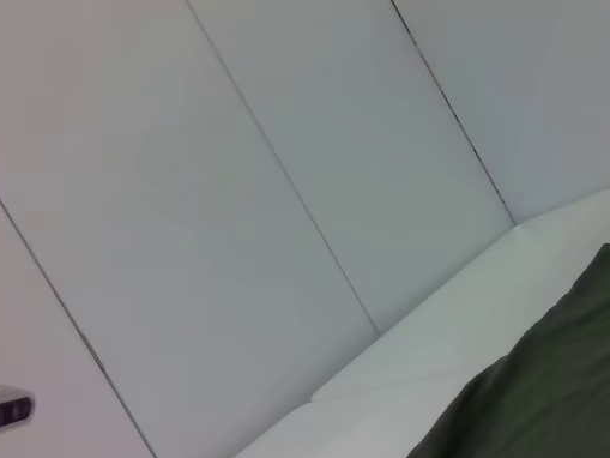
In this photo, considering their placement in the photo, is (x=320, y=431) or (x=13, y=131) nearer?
(x=320, y=431)

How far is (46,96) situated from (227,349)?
0.41 metres

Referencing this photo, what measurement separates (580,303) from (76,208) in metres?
0.61

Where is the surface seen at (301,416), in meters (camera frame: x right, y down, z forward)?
(-0.004, 0.237, 0.919)

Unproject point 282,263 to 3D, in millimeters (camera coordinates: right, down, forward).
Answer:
(-33, 50, 1063)

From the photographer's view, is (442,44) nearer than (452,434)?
No

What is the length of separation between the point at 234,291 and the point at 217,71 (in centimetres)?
34.2

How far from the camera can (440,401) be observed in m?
0.68

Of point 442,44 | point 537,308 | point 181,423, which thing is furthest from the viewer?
point 442,44

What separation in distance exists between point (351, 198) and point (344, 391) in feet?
1.17

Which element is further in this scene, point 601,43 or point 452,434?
point 601,43

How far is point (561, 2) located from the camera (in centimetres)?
109.1

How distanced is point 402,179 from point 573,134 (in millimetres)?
284

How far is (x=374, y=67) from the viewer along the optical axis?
4.124 feet

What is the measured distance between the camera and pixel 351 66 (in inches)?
48.64

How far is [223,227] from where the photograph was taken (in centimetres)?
103.4

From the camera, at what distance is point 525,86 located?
1189 millimetres

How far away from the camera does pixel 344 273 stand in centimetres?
111.2

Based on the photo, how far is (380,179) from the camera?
3.938ft

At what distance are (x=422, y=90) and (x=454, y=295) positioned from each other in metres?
0.41

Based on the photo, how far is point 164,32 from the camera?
42.62 inches

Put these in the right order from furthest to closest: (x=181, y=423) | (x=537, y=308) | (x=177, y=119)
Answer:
(x=177, y=119) > (x=181, y=423) > (x=537, y=308)

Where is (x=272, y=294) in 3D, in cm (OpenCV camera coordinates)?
(-4.6, 9.3, 103.8)
